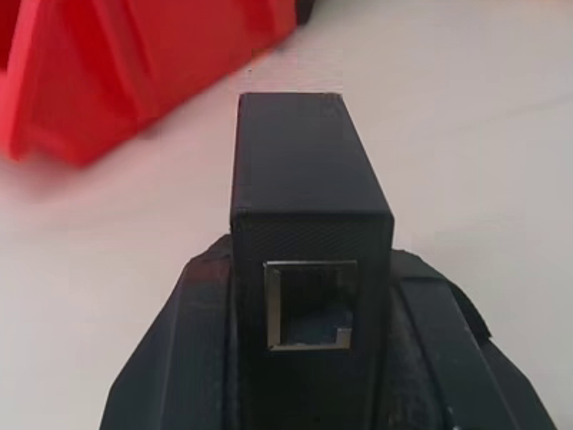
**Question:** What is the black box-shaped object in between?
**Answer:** It is between the two dark fingers of the gripper.

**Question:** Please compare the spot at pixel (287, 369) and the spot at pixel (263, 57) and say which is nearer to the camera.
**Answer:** The spot at pixel (287, 369), by the look of it.

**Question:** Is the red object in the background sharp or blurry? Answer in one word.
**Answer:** Blurry

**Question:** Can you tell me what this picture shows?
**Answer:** A black box-shaped object with a metal-rimmed square opening is between dark gripper fingers over a pale surface, with part of a red plastic object at the upper left.

